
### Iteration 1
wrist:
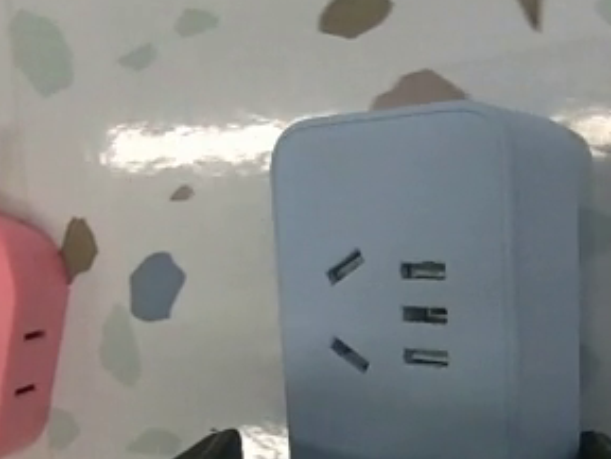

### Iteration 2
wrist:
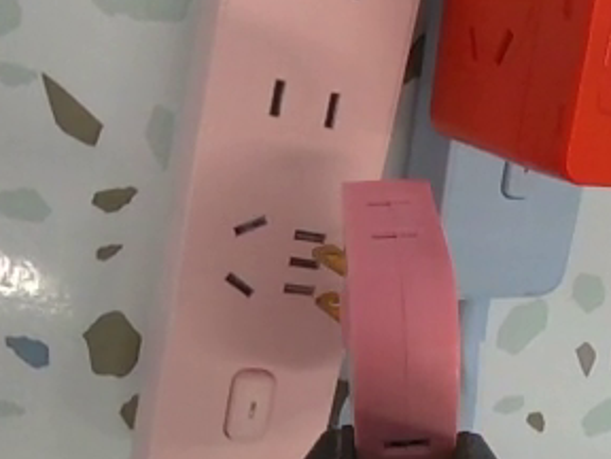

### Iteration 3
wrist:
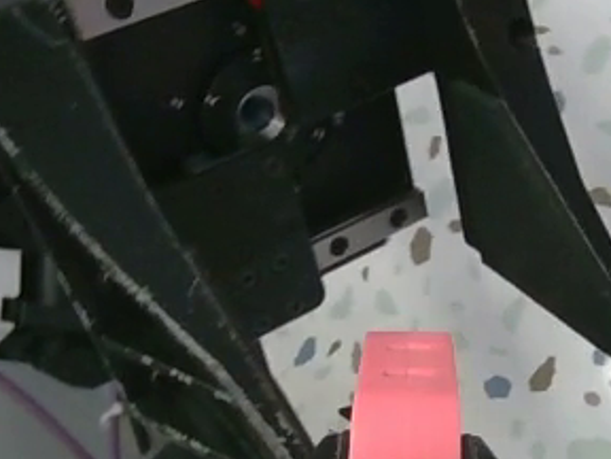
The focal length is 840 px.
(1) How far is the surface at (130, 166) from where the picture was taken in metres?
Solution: ~0.173 meters
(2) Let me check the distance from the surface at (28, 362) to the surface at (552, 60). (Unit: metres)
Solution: ~0.329 meters
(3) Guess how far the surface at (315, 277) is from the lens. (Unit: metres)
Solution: ~0.229 meters
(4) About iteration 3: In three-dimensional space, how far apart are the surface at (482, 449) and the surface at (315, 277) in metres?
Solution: ~0.108 meters
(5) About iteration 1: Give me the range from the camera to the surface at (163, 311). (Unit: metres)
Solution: ~0.179 meters
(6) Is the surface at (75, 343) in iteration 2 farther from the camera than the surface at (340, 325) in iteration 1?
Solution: yes
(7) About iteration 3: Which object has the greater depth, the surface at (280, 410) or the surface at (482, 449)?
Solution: the surface at (280, 410)
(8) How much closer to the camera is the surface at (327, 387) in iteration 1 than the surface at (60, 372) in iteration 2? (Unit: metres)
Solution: 0.098 meters
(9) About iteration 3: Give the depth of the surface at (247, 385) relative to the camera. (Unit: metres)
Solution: ~0.162 meters
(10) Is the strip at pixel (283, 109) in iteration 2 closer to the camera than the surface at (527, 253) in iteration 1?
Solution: no
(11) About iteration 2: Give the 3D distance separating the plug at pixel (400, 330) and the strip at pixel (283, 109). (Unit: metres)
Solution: ~0.079 meters
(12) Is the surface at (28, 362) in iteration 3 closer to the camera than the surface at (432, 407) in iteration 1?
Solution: no
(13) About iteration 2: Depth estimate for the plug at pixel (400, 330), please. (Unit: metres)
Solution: ~0.123 meters
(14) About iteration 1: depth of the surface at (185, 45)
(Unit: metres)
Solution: ~0.173 meters
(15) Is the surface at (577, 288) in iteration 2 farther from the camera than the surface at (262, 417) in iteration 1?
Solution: yes
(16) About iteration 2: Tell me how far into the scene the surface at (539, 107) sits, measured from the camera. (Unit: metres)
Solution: ~0.159 meters
